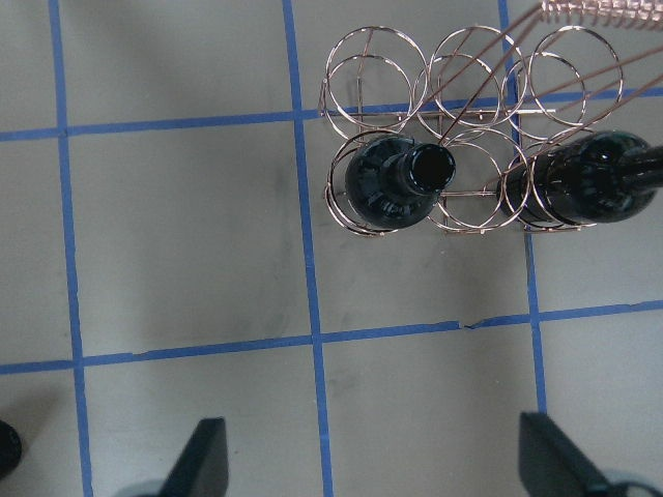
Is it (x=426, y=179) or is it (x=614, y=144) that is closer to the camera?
(x=426, y=179)

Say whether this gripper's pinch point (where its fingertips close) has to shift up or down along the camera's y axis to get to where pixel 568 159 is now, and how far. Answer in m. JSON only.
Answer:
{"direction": "up", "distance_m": 0.127}

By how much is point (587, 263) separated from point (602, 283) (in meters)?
0.03

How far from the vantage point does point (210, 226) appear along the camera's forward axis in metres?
0.50

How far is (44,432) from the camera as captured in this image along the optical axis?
48.3 cm

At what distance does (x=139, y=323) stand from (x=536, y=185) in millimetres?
404

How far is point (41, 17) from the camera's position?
0.49 metres

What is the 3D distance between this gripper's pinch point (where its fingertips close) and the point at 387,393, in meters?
0.36

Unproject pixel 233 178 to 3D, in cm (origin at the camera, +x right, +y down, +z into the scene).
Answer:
(-10.9, -7.0, 50.0)

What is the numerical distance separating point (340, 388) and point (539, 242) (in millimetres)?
266

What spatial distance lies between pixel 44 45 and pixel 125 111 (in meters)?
0.11

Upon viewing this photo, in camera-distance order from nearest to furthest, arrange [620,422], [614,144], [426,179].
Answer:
[426,179] → [614,144] → [620,422]

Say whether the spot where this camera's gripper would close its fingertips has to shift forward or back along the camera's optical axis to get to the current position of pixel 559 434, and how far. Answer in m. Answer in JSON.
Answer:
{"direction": "back", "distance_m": 0.031}

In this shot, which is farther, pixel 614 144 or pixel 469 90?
pixel 469 90

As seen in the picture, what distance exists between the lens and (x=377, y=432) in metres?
0.51

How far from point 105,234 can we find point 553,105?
49.8 centimetres

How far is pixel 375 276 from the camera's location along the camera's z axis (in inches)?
20.00

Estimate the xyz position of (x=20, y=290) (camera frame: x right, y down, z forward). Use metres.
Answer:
(-0.322, 0.046, 0.484)

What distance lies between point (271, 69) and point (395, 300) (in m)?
0.28

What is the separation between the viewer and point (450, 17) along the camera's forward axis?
1.703ft

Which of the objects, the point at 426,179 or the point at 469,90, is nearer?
the point at 426,179

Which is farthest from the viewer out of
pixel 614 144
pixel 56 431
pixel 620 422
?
pixel 620 422

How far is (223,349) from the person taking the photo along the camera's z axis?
1.629 feet

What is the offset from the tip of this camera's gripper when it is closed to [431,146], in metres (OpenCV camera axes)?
(0.039, -0.113, 0.097)

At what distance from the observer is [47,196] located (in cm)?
48.7

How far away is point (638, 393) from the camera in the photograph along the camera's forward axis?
1.722ft

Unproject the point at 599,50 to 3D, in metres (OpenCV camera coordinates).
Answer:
(0.291, -0.217, 0.530)
